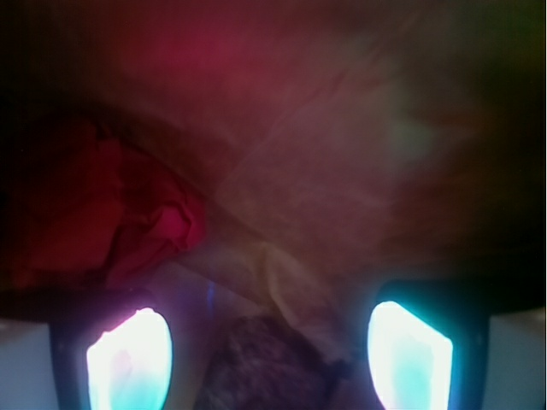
Relative to the camera, the spot at pixel (433, 202) sits at a depth of 9.0 centimeters.
The spot at pixel (433, 202) and the spot at pixel (402, 214) are 1.1 centimeters apart.
Relative to the camera, the spot at pixel (402, 214) sits at a depth of 9.1 centimeters.
